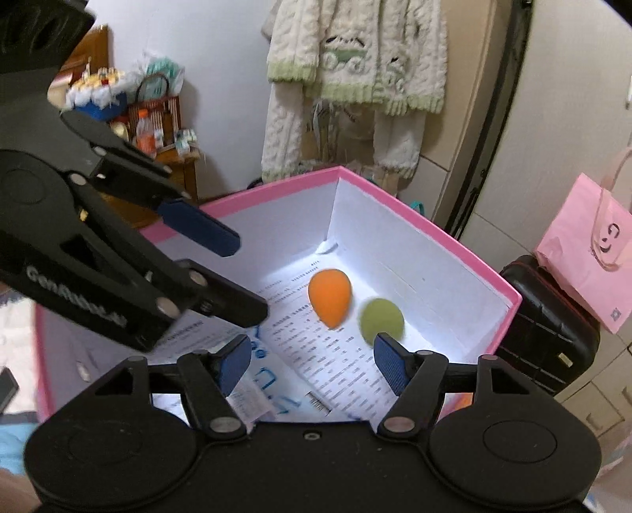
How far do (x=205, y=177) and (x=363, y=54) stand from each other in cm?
98.4

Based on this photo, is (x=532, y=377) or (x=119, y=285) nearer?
(x=119, y=285)

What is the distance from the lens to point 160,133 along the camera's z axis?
841mm

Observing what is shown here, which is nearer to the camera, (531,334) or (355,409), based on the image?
(355,409)

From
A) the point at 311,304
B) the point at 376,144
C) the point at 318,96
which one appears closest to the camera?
the point at 311,304

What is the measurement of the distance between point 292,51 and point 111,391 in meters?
0.754

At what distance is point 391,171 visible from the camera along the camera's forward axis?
1033 millimetres

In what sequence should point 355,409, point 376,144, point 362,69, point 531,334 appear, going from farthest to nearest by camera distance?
point 376,144
point 362,69
point 531,334
point 355,409

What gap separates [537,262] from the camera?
0.620 metres

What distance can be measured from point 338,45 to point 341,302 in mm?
685

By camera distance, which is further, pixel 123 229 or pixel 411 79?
pixel 411 79

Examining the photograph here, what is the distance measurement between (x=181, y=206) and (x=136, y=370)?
0.339 ft

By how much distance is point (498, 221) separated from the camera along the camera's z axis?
2.451 feet

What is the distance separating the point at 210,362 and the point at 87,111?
3.519ft

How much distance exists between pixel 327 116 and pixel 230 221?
46.99 inches

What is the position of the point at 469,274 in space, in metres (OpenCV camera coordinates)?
(0.123, 0.000, 0.206)

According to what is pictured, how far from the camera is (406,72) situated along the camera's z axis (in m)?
0.700

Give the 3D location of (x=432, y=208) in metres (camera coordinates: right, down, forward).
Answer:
(0.469, -0.255, 1.051)

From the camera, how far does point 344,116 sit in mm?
1131

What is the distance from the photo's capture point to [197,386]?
74mm

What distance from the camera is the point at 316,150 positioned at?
1.257m

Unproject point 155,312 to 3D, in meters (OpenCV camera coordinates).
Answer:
(-0.044, 0.011, 0.074)

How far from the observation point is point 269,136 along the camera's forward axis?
794 mm
